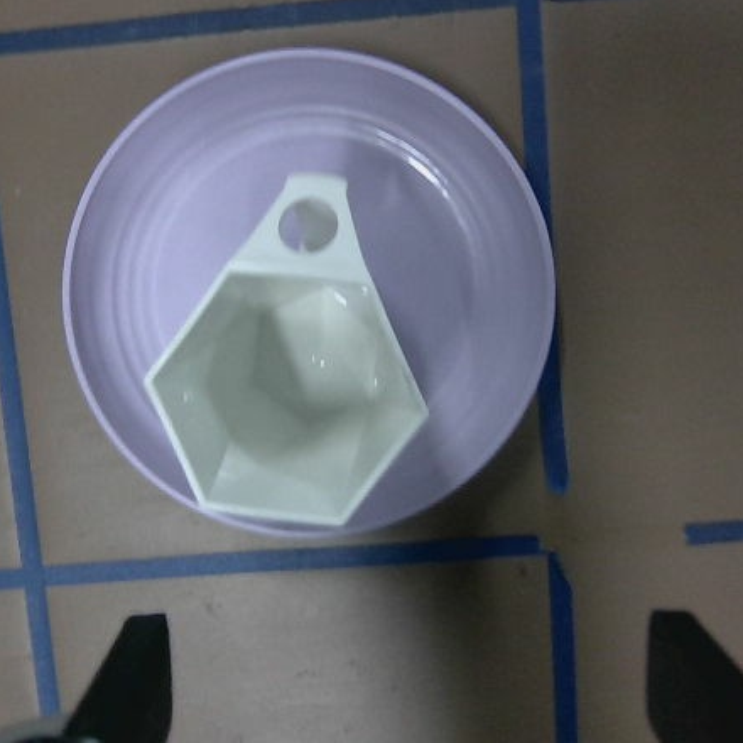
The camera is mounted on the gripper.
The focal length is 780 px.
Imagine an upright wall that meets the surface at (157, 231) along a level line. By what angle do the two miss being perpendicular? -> 15 degrees
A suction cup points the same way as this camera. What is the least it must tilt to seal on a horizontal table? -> 10 degrees
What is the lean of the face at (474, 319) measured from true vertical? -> 73 degrees
